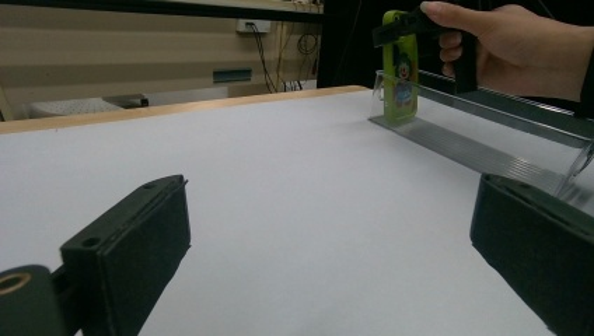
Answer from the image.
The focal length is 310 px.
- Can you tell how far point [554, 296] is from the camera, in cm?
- 6.7 centimeters or so.
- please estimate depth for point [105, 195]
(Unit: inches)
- I'd say 9.7 inches.
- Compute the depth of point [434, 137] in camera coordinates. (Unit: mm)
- Around 397 millimeters.
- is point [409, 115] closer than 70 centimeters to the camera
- yes
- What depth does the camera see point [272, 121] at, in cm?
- About 42.3 centimeters from the camera.
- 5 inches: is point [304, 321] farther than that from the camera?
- yes
